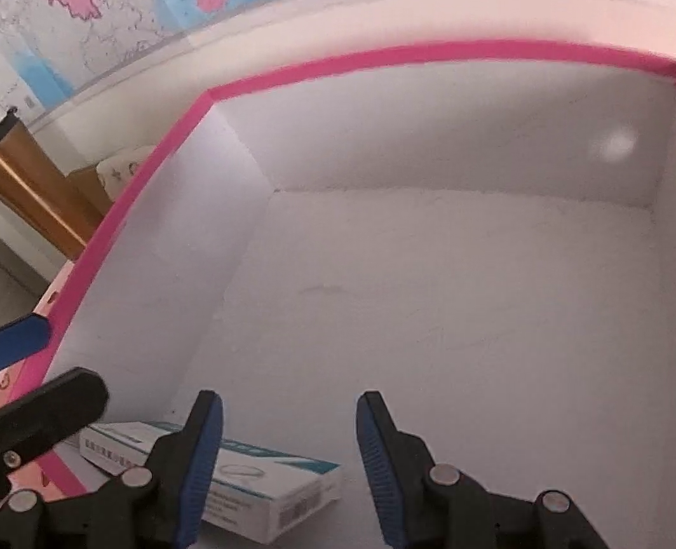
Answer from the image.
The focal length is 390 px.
<question>Camera distance of point (251, 228)?</question>
<answer>28.9 cm</answer>
<question>Between the box seen at (431, 54) and the carton seen at (265, 490), what's the distance?</question>
<answer>20.8 cm</answer>
<question>the depth at point (359, 328)?</question>
<answer>21.7 cm</answer>
<question>Depth reading at the carton seen at (265, 490)?</question>
<answer>11.8 cm</answer>
<question>In this picture, how far from the camera is the box seen at (431, 54)?</question>
<answer>17.4 cm</answer>
<question>Please report the distance between the lens and point (300, 56).</question>
<answer>24.5 cm</answer>
<question>Pick the nearer of point (321, 86) and point (567, 386).</question>
<answer>point (567, 386)</answer>
<question>Let me know the depth of point (255, 427).</question>
<answer>20.1 cm</answer>
